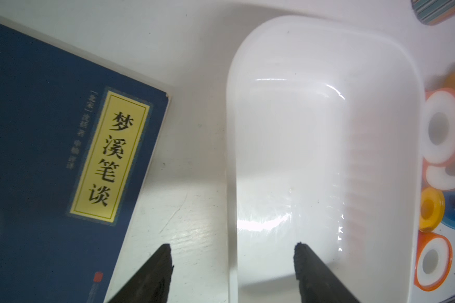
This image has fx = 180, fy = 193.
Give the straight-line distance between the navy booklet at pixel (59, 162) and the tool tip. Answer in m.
The navy booklet at pixel (59, 162) lies roughly 0.143 meters from the fingertips.
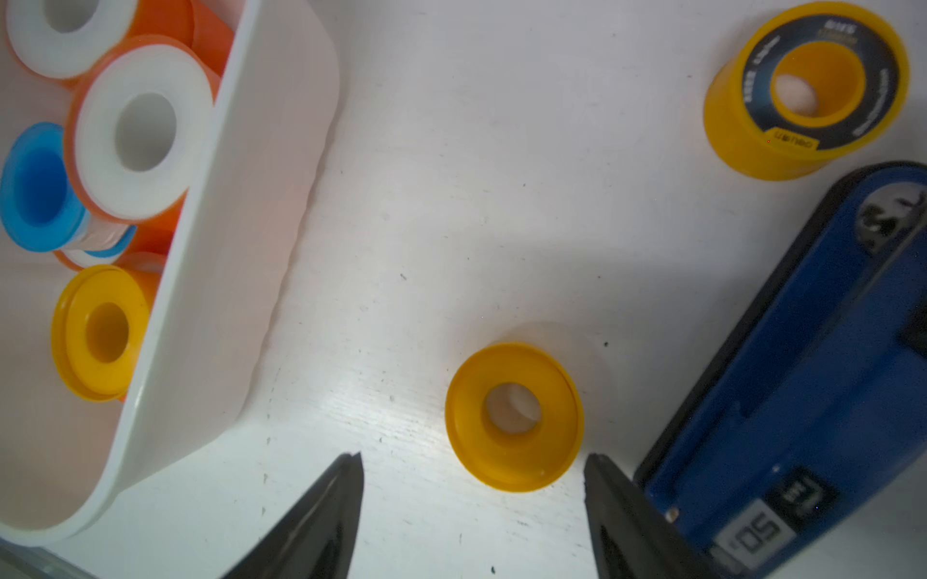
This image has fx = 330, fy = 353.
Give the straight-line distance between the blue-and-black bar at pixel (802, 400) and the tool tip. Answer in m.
The blue-and-black bar at pixel (802, 400) lies roughly 0.103 meters from the fingertips.
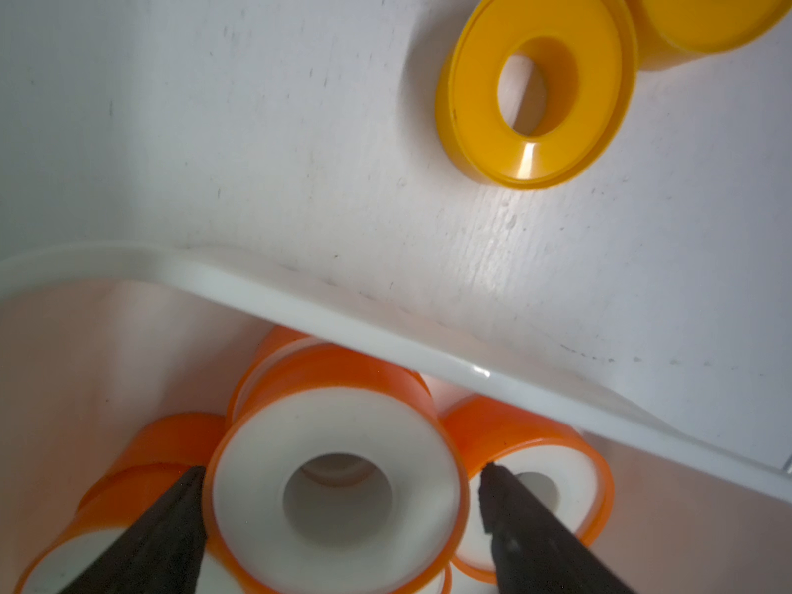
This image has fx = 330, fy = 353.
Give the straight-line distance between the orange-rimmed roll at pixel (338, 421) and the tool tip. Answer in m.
The orange-rimmed roll at pixel (338, 421) lies roughly 0.023 meters from the fingertips.
